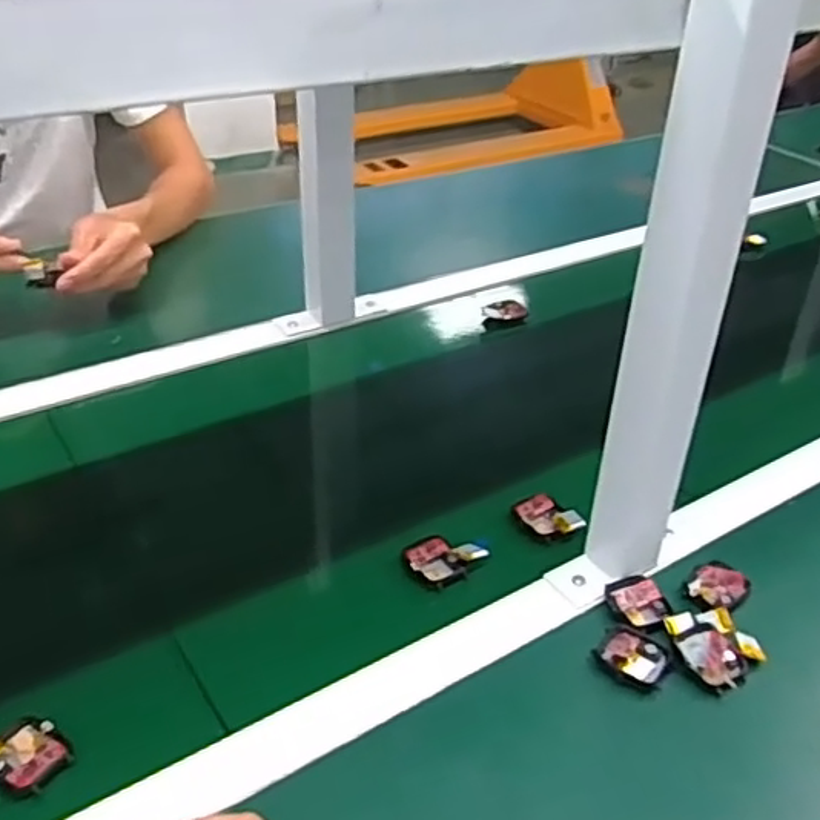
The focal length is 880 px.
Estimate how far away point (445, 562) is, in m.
0.63
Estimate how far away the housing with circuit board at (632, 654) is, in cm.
57.5
